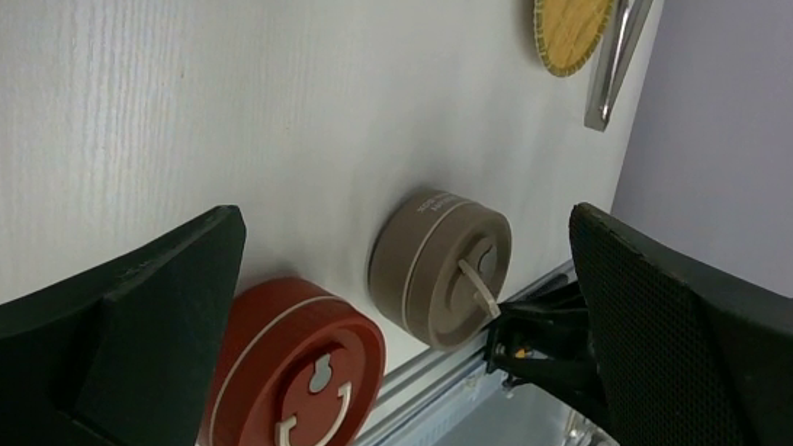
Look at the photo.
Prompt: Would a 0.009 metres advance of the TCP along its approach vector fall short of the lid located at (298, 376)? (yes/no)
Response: yes

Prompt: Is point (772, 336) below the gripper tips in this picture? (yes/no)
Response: yes

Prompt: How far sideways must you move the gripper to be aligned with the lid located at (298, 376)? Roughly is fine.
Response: left by 0.06 metres

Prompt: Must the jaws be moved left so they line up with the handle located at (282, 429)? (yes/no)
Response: yes

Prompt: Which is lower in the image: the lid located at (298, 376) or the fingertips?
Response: the lid located at (298, 376)

